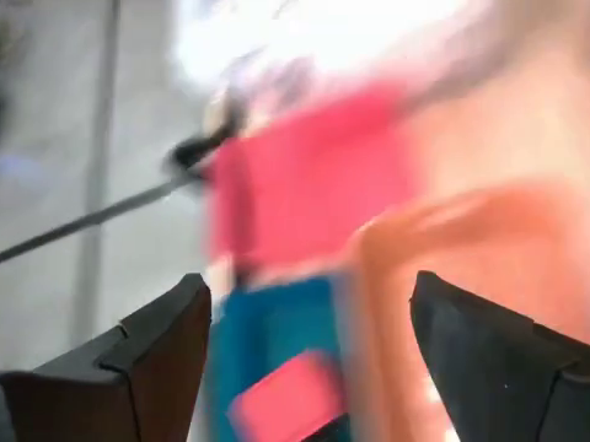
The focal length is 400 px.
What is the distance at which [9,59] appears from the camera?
9.152 ft

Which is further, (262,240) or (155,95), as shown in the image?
(155,95)

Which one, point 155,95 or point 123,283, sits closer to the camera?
point 123,283

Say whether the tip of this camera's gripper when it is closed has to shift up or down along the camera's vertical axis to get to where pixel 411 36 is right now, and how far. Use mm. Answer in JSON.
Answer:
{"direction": "up", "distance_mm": 168}

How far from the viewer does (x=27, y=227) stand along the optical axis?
199.6 cm

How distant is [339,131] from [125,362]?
0.35 metres

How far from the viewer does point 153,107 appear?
1.88 metres

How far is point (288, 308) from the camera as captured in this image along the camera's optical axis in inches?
14.30

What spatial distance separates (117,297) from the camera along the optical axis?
1583mm

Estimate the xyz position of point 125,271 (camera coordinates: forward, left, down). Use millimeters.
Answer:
(1610, 702, 212)

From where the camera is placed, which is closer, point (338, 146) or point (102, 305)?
point (338, 146)

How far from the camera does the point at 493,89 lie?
37.0cm

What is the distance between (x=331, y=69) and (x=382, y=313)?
0.679ft

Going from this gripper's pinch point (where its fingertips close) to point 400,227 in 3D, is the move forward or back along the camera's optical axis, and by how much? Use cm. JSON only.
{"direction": "forward", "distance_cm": 18.7}

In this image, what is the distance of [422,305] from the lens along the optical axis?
100 mm

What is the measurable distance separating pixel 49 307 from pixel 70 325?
19.1 cm

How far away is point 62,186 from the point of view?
1991 mm

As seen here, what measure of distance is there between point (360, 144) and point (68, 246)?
183.5 cm

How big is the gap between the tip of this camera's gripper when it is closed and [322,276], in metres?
0.23

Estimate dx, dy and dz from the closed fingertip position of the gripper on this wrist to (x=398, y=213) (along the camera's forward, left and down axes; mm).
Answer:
(176, -69, -26)

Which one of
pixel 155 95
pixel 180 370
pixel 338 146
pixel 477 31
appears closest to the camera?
pixel 180 370

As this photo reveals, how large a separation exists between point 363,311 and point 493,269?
118 mm

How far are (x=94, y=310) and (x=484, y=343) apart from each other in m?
1.81

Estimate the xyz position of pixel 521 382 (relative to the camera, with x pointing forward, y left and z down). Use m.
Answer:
(0.067, -0.037, 0.027)

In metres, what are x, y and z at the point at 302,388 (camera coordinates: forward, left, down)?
(0.252, -0.005, 0.107)

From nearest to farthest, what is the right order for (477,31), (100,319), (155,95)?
1. (477,31)
2. (100,319)
3. (155,95)

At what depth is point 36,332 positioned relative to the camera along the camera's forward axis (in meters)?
1.71
